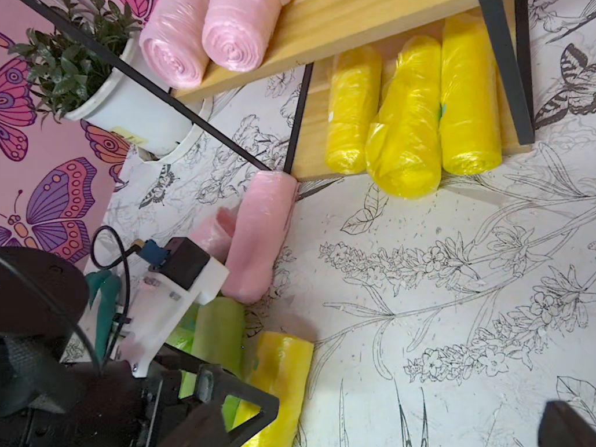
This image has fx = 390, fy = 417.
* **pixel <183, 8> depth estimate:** 13.0in.
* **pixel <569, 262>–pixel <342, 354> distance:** 8.5in.
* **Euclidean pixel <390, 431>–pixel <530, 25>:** 15.5in.
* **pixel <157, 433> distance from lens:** 11.0in.
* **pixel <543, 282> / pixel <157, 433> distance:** 11.5in.
